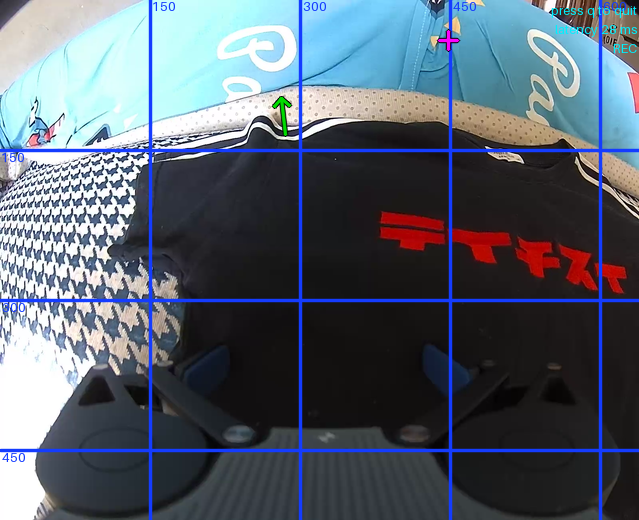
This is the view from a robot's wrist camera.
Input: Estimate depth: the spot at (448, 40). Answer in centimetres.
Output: 19.9 cm.
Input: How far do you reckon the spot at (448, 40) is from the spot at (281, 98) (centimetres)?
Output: 17.5 cm.
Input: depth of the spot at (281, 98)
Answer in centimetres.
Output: 24.6 cm.
